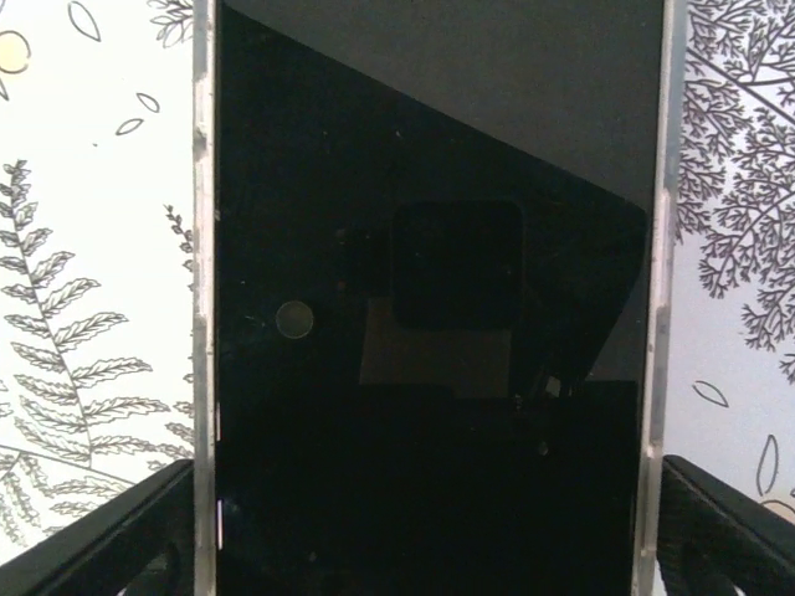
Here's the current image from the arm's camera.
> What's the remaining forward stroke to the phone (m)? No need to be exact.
0.02 m
